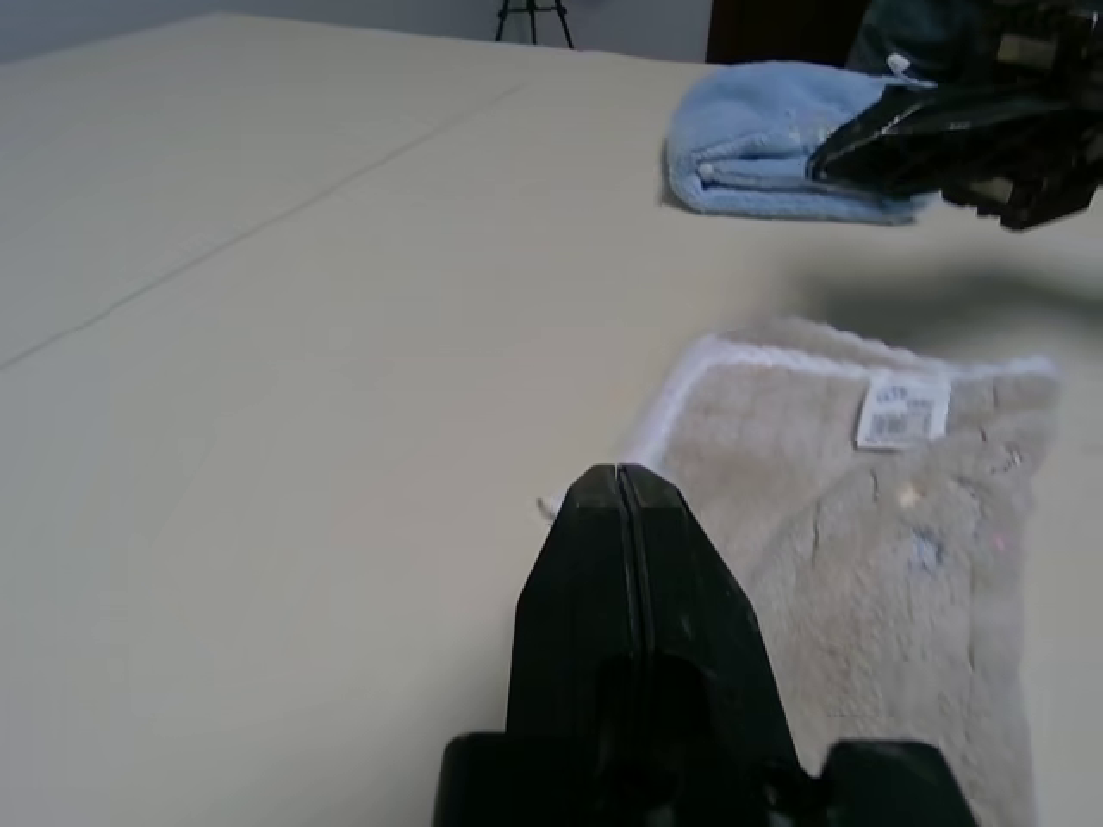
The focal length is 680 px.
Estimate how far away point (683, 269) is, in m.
0.361
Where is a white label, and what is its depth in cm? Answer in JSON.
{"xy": [903, 414], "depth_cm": 27.0}
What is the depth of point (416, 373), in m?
0.301
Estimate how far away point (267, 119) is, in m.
0.562
